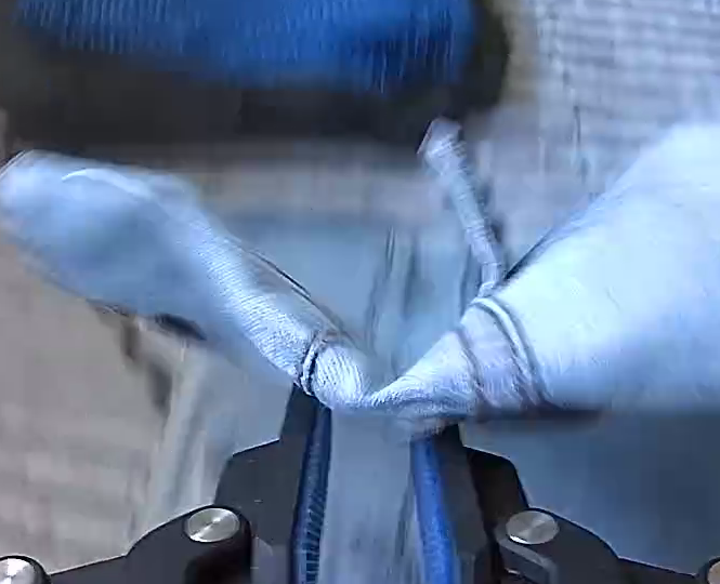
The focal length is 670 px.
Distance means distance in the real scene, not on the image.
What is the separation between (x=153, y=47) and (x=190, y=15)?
23 millimetres

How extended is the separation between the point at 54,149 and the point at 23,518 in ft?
0.612

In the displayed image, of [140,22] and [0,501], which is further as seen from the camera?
[140,22]

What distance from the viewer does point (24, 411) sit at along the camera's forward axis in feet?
0.840

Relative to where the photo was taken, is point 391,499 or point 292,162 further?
point 292,162

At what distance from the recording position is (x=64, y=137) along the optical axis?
30.7 cm

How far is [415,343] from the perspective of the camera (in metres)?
0.261

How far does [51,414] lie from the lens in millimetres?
255

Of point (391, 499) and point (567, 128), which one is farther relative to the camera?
point (567, 128)

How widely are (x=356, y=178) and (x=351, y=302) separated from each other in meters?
0.068

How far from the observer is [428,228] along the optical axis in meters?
0.293

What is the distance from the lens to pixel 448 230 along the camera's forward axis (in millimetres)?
290

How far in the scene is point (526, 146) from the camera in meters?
0.316

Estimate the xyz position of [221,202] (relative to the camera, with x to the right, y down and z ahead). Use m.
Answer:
(-0.065, -0.041, 0.309)

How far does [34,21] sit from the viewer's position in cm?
26.6

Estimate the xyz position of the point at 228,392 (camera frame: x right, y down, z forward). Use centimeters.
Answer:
(-5.0, 3.9, 25.1)

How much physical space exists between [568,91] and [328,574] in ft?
0.869

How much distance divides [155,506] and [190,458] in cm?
2.3

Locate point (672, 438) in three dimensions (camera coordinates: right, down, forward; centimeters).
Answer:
(11.7, 5.7, 23.0)

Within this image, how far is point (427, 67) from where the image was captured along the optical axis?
0.943 ft
